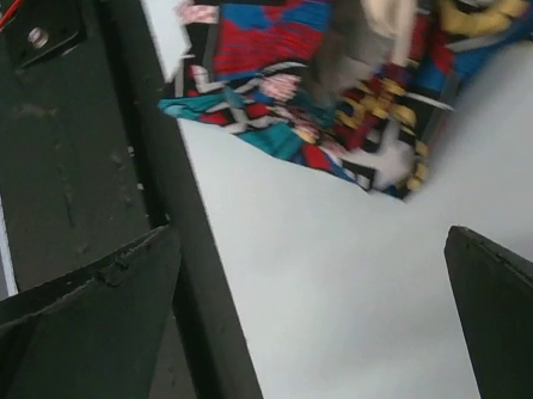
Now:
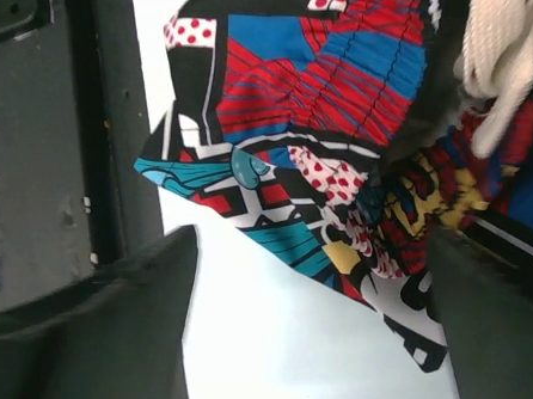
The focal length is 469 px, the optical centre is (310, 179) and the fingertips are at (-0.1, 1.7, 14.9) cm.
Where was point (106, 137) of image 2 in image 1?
[137, 112]
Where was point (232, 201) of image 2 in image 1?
[226, 116]
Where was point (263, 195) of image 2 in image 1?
[248, 111]
